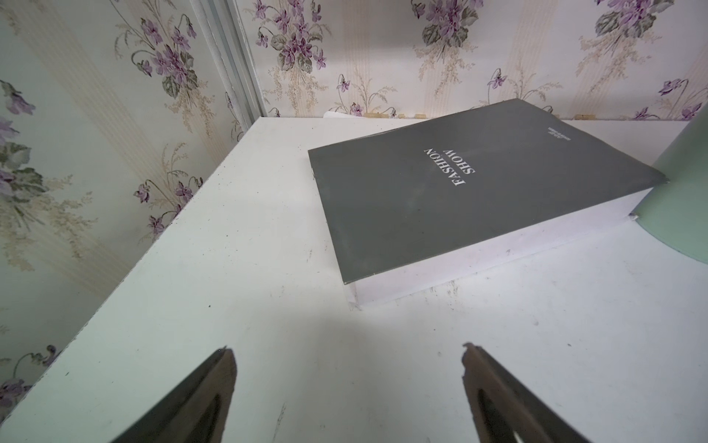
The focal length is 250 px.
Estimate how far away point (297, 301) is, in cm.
20.4
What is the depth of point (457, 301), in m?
0.19
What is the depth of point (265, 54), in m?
0.41
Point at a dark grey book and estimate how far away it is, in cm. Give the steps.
Position in the image: (429, 188)
Edges: (325, 216), (614, 148)
Size in the image = √((614 - 325)² + (216 - 148)²) = 297 px
Real size ≈ 27.0 cm
Depth = focal length · real size / size in the image = 250 · 27.0 / 297 = 22.7 cm
